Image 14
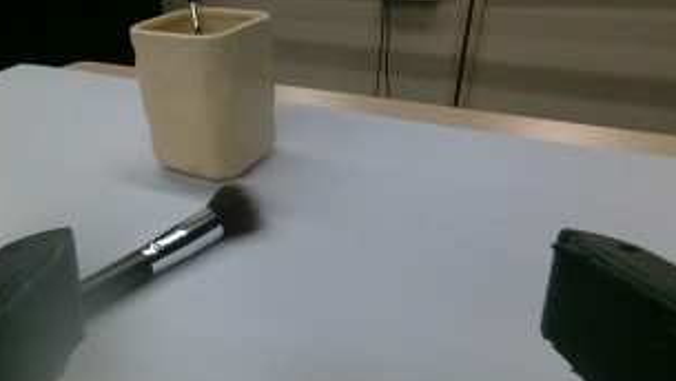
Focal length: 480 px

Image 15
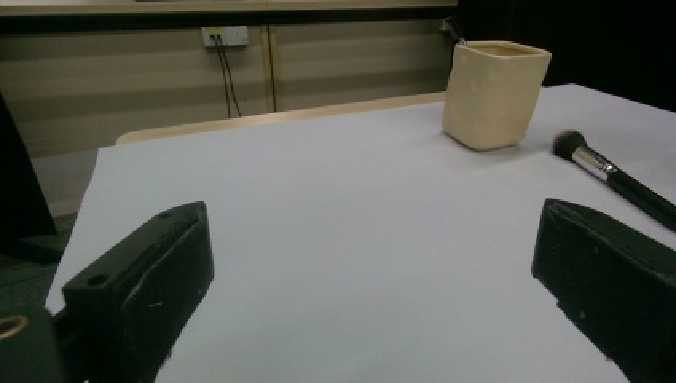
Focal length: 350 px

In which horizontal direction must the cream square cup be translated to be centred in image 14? right
